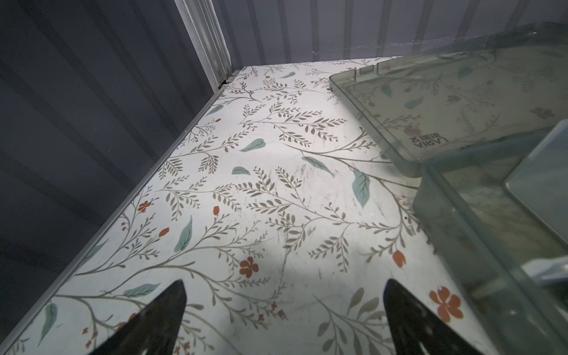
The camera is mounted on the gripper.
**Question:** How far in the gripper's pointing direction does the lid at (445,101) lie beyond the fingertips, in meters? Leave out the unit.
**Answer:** 0.175

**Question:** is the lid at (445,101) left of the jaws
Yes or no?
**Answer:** No

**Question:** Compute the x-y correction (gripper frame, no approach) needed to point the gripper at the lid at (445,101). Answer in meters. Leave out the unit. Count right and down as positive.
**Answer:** 0.184, -0.058

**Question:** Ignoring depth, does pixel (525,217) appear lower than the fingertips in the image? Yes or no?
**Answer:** No

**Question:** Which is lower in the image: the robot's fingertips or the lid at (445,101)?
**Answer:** The robot's fingertips

